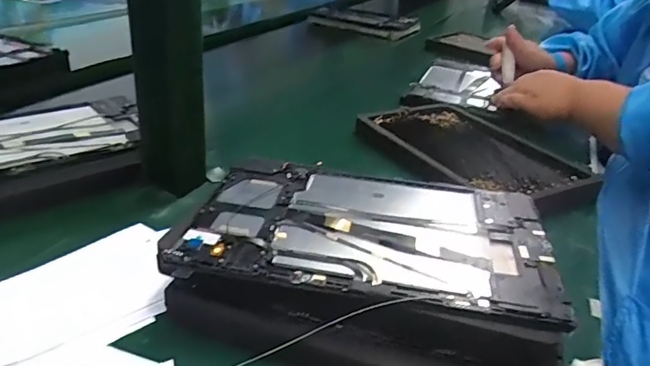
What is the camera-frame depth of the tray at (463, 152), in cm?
56.8
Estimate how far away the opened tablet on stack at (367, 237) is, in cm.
35.5
